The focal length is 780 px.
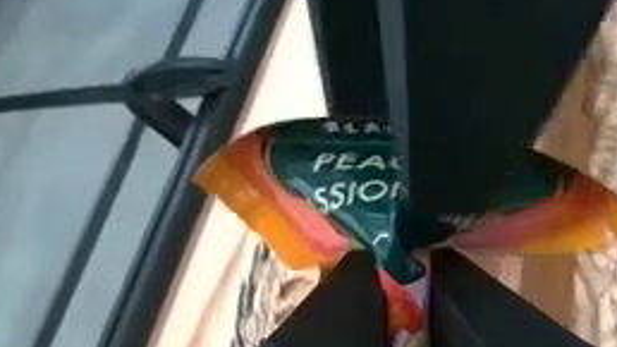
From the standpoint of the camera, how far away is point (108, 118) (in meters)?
2.340

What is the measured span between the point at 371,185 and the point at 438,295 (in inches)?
0.88

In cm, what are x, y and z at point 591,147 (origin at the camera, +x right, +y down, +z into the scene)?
(12.7, -1.2, 34.2)

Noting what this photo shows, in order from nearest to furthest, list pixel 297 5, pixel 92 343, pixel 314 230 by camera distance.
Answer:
pixel 314 230 → pixel 297 5 → pixel 92 343

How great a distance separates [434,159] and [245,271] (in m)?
0.362

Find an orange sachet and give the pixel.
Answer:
[393, 202]

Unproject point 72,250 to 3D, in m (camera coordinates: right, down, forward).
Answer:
(-0.626, 0.203, 2.096)

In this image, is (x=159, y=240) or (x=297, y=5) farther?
(x=297, y=5)

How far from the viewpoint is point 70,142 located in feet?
7.875

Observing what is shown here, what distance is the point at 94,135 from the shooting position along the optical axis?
7.670ft

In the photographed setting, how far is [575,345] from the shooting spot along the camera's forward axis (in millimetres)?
74

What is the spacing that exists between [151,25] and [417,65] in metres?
2.496

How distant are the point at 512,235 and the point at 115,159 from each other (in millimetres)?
2165

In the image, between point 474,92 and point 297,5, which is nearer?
point 474,92

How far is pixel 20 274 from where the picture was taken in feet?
7.183

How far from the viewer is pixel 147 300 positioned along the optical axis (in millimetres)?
468

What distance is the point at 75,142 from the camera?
7.841ft

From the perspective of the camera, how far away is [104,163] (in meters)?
2.220
